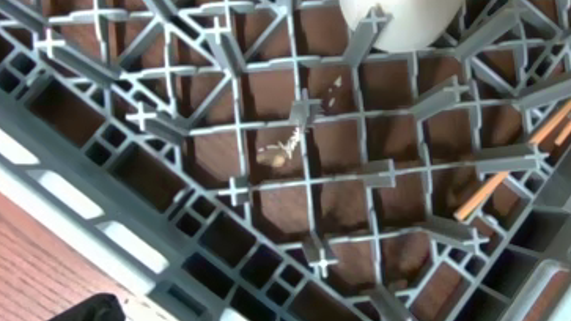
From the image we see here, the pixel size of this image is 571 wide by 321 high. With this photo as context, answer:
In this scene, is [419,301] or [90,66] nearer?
[90,66]

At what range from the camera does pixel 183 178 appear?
0.31 meters

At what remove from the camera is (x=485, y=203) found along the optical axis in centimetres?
32.5

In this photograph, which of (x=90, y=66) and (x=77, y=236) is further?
(x=90, y=66)

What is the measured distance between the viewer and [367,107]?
0.33 meters

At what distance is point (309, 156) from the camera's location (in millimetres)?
331

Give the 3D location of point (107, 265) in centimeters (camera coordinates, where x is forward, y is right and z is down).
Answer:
(23.1, -7.4, 4.4)

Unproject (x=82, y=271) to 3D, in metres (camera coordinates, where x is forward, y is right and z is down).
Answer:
(0.332, -0.121, 0.067)

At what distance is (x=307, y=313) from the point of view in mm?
323

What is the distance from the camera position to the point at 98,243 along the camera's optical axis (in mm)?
232

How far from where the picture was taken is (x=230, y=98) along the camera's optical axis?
12.90 inches

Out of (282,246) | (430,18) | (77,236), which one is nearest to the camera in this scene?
(77,236)

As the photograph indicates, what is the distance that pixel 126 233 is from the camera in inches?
10.42

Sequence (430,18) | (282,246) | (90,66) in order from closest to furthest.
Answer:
(430,18) < (90,66) < (282,246)

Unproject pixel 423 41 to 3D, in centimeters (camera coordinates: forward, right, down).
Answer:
(29.6, 8.3, -7.1)

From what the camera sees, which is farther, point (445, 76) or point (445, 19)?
point (445, 76)

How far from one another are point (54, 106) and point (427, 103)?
0.22 metres

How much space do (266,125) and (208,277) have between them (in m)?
0.10

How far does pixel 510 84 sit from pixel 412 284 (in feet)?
0.48

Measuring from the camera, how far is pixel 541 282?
0.26 meters

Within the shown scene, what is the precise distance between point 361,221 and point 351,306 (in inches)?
2.06

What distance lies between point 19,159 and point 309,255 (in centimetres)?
15.9

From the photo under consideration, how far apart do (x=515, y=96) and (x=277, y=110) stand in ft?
0.51
